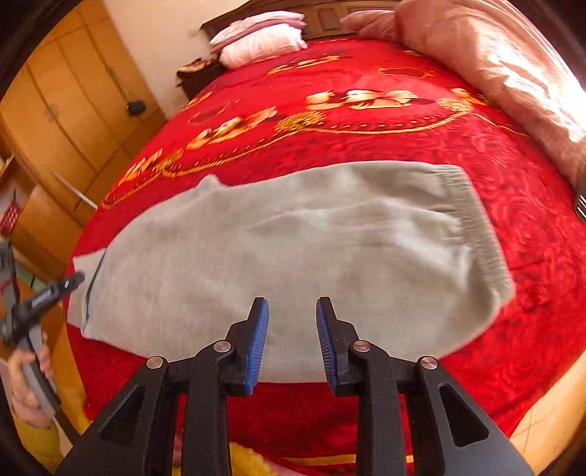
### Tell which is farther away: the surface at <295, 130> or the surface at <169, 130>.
Between the surface at <295, 130> and the surface at <169, 130>, the greater distance from the camera belongs to the surface at <169, 130>.

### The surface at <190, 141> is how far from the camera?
The camera is separated from the surface at <190, 141> by 44.0 centimeters.

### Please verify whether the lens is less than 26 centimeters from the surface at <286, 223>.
yes

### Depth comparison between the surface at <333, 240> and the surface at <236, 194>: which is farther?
From the camera's viewpoint, the farther of the surface at <333, 240> and the surface at <236, 194> is the surface at <236, 194>.

